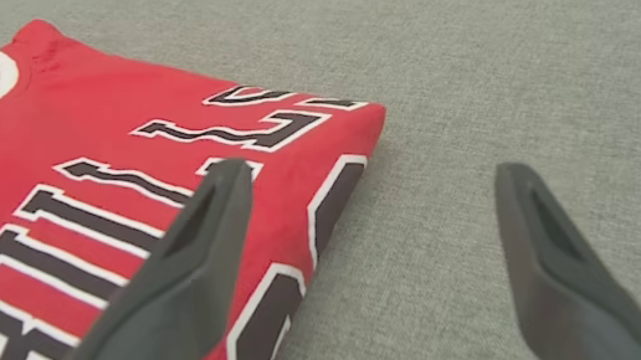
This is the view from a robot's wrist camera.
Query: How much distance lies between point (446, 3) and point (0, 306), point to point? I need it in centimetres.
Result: 24.1 cm
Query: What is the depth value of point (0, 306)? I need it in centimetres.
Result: 15.6 cm
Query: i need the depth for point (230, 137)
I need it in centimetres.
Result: 20.4 cm
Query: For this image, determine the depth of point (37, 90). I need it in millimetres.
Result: 253 mm
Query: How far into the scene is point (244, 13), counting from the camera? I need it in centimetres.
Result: 33.4 cm
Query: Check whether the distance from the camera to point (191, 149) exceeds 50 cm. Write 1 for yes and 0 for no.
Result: 0
